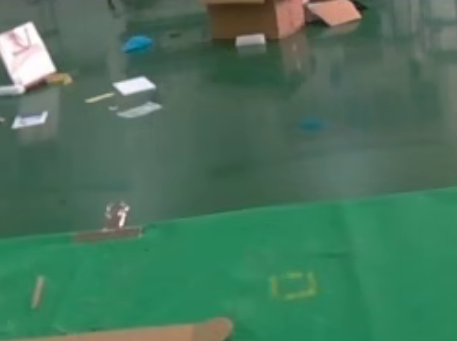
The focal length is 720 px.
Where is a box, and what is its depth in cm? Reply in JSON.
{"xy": [245, 4], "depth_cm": 434.3}
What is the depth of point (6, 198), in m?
2.884
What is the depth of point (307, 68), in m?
4.114
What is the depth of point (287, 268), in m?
0.653
